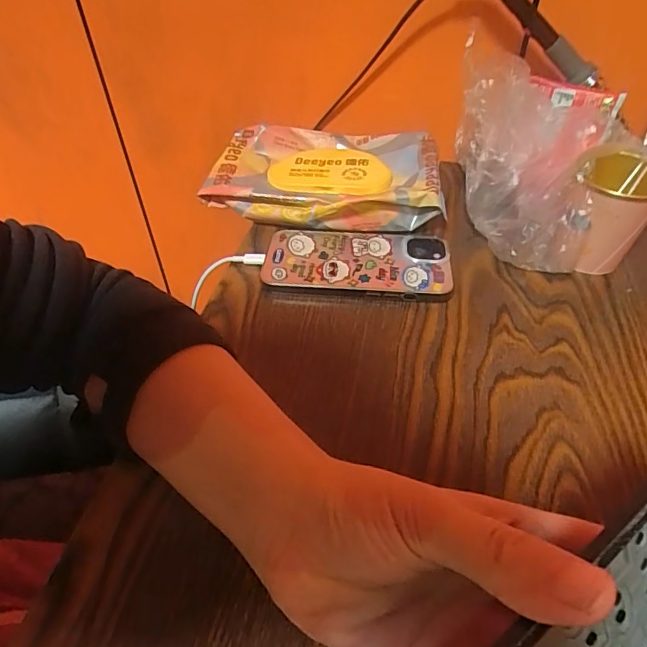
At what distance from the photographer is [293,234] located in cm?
41.1

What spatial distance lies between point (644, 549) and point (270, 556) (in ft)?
0.371

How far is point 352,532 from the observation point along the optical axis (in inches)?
5.71

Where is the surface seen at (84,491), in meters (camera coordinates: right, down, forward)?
(-0.256, 0.180, 0.509)

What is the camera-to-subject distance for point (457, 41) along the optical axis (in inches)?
17.21

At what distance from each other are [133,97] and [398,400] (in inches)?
19.51

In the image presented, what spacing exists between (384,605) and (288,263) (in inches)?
10.51

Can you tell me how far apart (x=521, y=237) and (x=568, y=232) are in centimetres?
3.3

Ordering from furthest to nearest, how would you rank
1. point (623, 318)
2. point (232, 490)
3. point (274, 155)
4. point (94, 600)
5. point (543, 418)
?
point (274, 155)
point (623, 318)
point (543, 418)
point (94, 600)
point (232, 490)

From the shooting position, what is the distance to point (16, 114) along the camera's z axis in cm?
59.3

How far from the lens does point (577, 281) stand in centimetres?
37.0

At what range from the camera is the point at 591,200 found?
328 mm

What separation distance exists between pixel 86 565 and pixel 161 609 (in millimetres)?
44

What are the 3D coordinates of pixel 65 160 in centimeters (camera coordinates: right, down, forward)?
(-34.3, -21.8, 63.4)

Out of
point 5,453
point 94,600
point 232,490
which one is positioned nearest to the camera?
point 232,490

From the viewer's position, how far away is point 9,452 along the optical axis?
21.12 inches

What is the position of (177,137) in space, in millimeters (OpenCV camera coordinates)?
(-178, -228, 582)

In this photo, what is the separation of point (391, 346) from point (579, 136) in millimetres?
246

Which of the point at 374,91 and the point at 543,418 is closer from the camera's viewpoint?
the point at 543,418

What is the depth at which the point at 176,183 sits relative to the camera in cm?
63.2

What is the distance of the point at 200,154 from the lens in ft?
1.943

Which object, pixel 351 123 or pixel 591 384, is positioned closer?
pixel 591 384

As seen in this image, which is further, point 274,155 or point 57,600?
point 274,155
